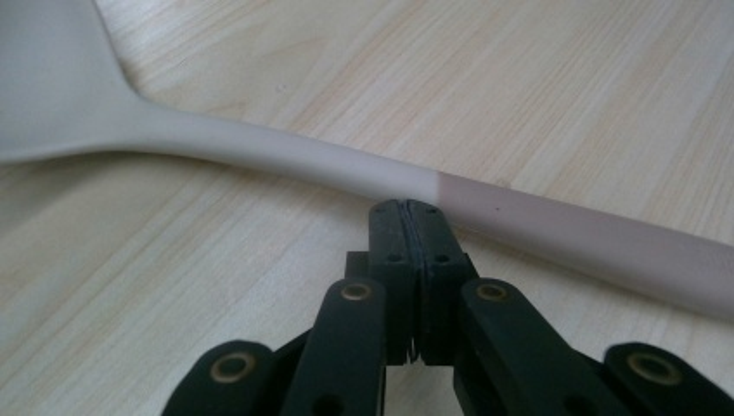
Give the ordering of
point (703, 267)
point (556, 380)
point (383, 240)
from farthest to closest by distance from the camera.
1. point (703, 267)
2. point (383, 240)
3. point (556, 380)

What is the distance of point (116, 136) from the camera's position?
122 mm

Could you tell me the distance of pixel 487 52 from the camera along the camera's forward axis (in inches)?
5.90

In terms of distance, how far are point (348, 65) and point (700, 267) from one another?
0.425ft

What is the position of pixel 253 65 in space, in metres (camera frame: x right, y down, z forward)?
(-0.042, -0.053, 0.140)

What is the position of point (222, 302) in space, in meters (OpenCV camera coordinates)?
(-0.043, 0.028, 0.111)

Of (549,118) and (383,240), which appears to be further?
(549,118)

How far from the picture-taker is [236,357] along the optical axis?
5.9cm

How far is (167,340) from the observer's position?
0.107 meters

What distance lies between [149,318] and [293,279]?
42 millimetres

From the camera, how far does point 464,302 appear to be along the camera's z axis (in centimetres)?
6.9

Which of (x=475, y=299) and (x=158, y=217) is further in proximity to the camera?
(x=158, y=217)

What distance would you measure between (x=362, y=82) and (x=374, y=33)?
24 mm

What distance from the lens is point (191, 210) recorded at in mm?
120

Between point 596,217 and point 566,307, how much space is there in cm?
3.2

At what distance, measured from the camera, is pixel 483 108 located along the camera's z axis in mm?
141

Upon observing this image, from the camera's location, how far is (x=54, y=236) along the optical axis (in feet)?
0.373
